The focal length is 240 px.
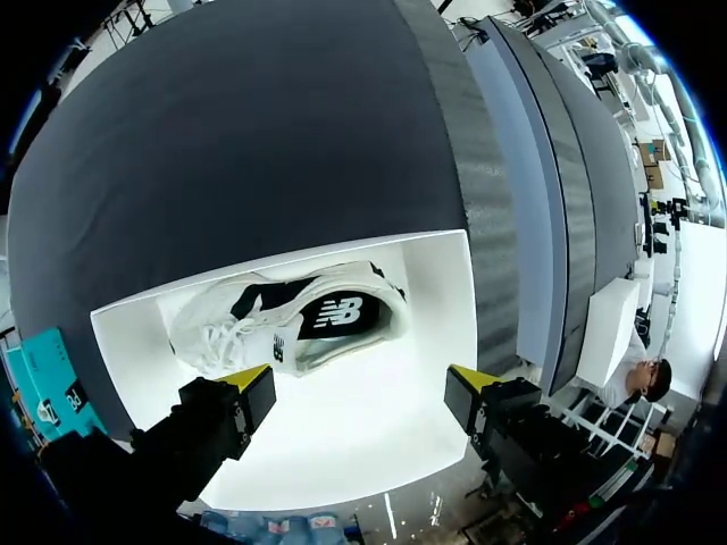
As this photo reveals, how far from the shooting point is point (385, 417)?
350 mm

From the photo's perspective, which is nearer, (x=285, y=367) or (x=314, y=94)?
(x=285, y=367)

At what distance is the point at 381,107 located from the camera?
0.294m

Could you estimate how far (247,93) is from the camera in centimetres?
24.5

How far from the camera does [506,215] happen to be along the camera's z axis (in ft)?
1.217

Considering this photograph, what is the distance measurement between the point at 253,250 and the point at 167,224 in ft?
0.468

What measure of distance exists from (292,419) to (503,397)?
346mm

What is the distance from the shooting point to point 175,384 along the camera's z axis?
244 mm

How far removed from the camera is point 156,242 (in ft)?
0.801

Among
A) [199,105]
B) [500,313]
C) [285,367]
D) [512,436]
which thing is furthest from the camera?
[500,313]

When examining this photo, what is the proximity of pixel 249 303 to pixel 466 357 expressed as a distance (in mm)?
232

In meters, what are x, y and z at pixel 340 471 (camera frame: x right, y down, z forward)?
(-0.031, 0.279, 0.262)

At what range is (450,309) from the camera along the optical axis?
0.784 feet

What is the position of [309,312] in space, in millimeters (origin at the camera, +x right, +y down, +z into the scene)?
(-59, 39, 266)

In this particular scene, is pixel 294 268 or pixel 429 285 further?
pixel 294 268

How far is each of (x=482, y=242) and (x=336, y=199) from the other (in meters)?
0.245

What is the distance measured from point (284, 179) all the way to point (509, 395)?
12.26 inches

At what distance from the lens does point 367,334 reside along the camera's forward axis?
258mm

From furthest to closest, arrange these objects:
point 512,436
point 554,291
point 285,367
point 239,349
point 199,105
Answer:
1. point 554,291
2. point 199,105
3. point 239,349
4. point 285,367
5. point 512,436

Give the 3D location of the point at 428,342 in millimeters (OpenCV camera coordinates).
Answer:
(89, 86, 304)

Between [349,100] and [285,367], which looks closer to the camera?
[285,367]

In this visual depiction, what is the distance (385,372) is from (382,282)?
0.174 m

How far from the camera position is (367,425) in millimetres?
343
